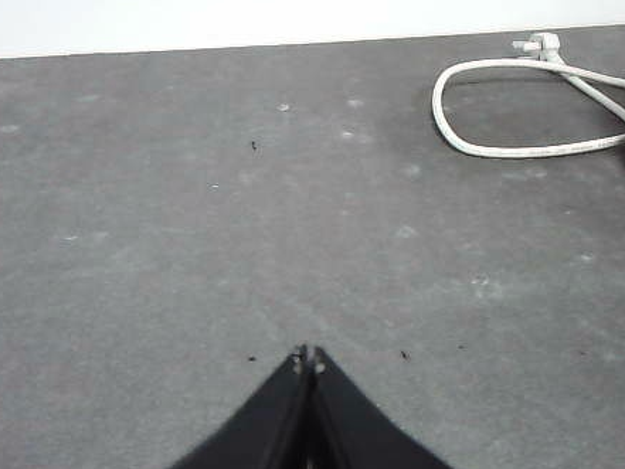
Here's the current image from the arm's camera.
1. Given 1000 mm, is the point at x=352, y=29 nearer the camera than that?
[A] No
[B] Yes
[B]
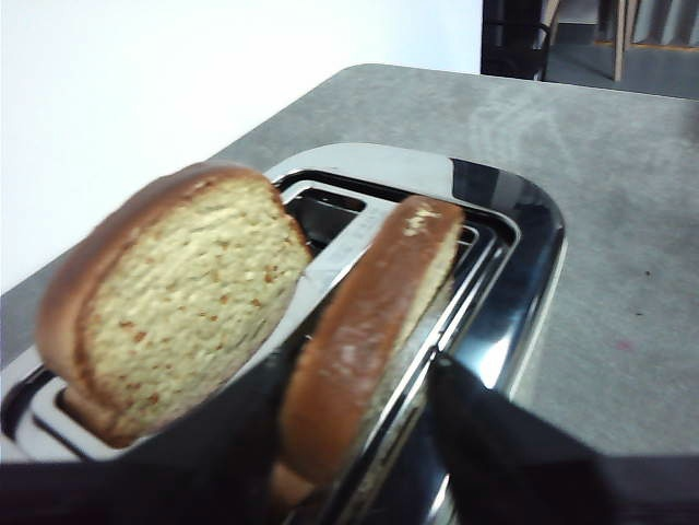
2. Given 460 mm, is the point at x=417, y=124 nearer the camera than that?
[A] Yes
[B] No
[B]
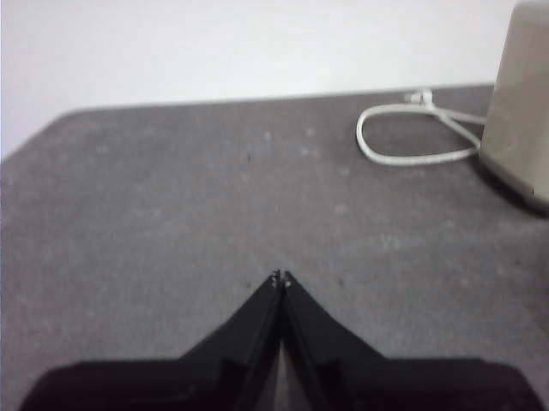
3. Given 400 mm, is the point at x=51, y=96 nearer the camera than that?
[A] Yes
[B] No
[B]
